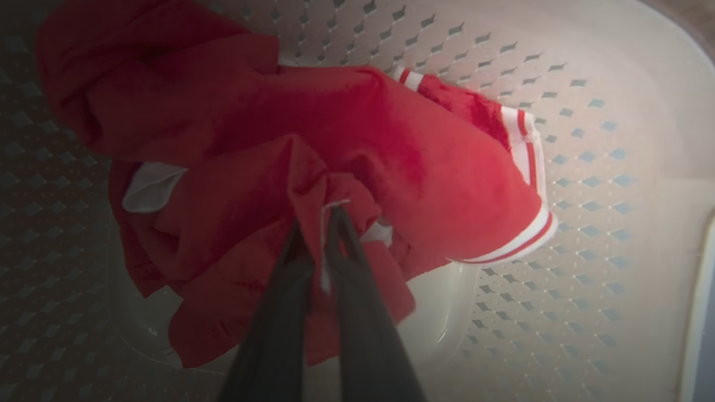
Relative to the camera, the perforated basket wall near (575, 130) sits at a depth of 0.175 m.
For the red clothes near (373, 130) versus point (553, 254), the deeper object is point (553, 254).
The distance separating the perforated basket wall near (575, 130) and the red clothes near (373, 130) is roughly 0.104 m.
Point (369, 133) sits 0.158 m from the camera.
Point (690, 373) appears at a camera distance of 0.140 m.
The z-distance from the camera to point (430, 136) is 0.159 m.
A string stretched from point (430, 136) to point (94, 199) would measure 0.190 m.
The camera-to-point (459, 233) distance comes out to 0.174 m.
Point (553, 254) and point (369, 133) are 0.135 m apart.
